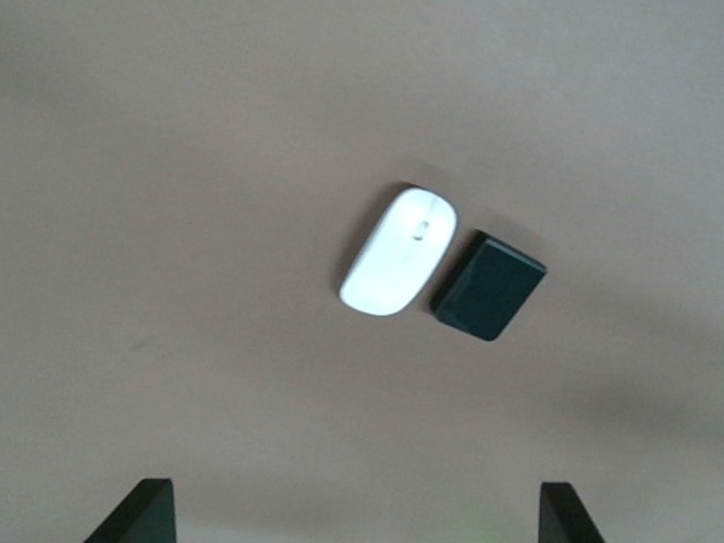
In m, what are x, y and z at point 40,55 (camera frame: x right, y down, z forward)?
(-0.189, -0.128, 0.376)

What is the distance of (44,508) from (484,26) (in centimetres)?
53.1

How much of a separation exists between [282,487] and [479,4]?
45.5 cm

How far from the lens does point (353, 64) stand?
41.7cm

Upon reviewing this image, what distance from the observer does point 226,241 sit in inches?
18.11

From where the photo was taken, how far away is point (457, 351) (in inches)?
22.04

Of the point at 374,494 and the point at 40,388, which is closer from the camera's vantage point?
the point at 40,388

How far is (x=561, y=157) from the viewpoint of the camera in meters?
0.48

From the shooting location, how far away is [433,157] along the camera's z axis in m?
0.46

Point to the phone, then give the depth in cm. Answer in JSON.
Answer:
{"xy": [489, 287], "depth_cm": 50.9}

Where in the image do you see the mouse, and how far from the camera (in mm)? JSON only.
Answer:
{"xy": [398, 253], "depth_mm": 470}

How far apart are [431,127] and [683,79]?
20.9cm

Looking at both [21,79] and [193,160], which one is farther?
[193,160]

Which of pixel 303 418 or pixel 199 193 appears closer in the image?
pixel 199 193

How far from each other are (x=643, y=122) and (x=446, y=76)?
6.90 inches

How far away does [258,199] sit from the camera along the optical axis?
450mm

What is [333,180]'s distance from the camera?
1.493 ft

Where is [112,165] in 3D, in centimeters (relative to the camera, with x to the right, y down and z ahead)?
(-16.3, -6.9, 41.6)

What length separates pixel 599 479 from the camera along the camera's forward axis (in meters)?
0.71
